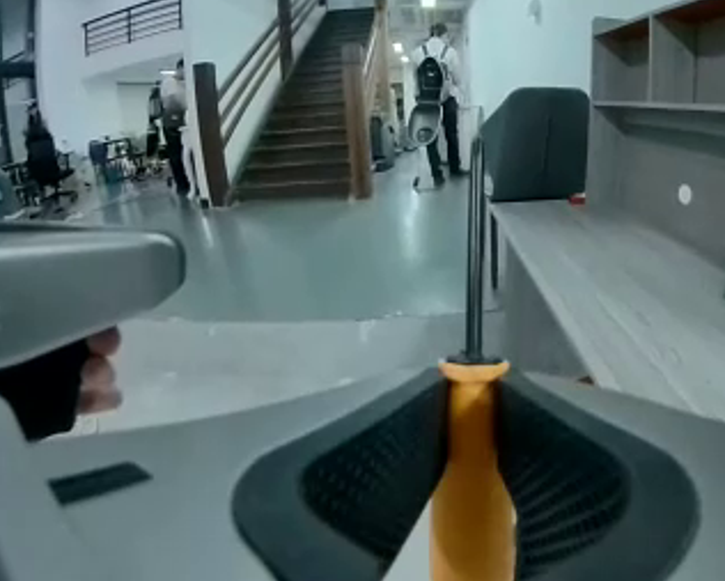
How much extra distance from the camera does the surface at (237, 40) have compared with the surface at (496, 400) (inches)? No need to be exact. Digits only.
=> 121
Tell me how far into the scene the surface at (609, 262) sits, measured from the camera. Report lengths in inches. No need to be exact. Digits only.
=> 23
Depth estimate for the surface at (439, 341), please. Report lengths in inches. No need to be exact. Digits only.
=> 53
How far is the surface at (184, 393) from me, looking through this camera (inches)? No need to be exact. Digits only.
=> 61
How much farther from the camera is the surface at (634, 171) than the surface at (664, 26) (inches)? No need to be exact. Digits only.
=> 15
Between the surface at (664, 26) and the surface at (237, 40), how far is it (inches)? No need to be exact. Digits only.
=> 157
